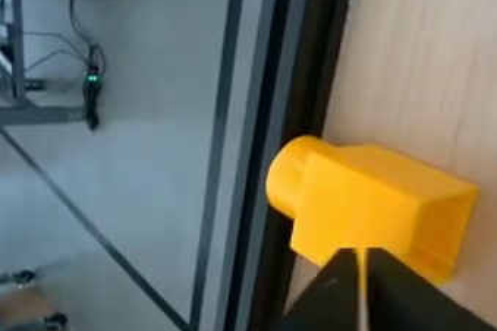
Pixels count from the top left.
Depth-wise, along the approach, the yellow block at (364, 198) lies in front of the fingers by 1.4 centimetres.
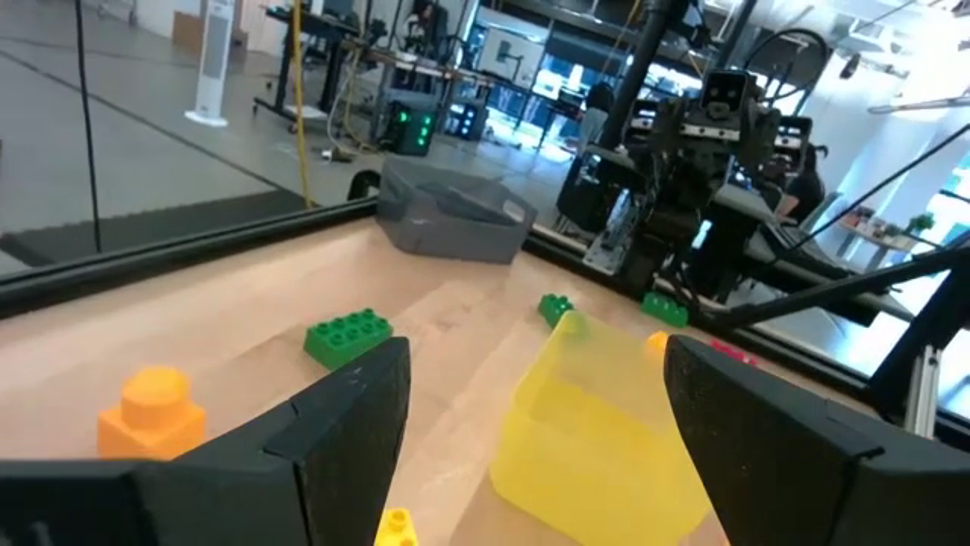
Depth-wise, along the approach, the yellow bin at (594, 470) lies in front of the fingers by 11.6 centimetres.
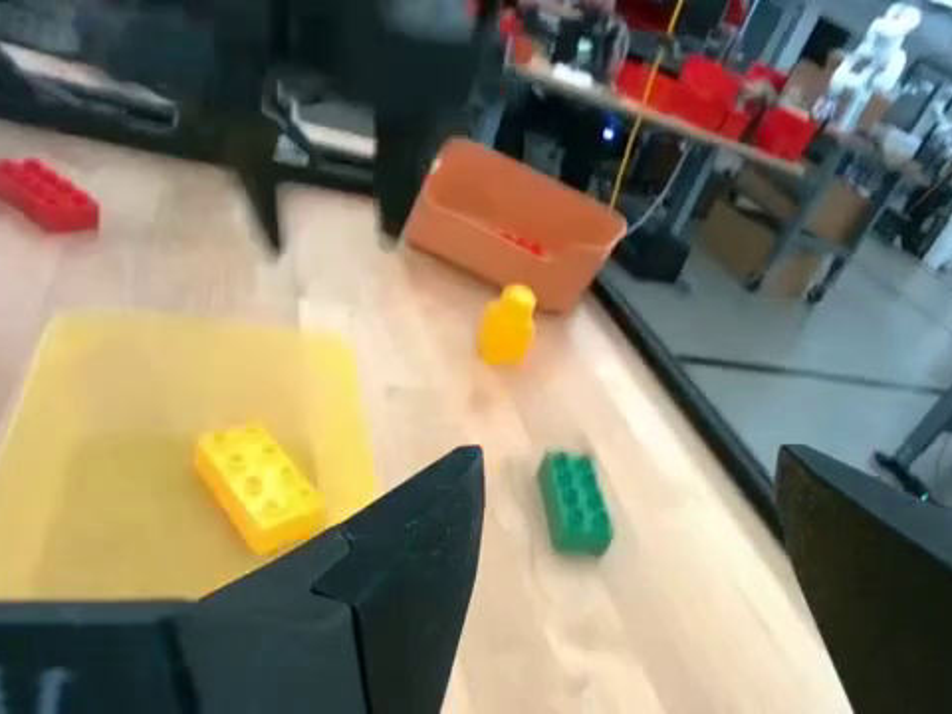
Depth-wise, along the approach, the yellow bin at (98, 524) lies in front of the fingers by 13.0 centimetres.
